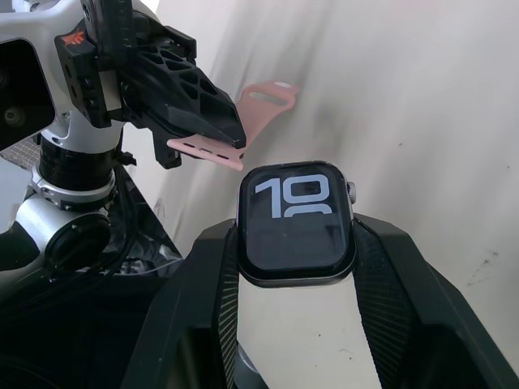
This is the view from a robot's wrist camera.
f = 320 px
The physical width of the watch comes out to 1.3 in.
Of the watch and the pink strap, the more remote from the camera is the pink strap.
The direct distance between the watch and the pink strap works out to 2.7 in.
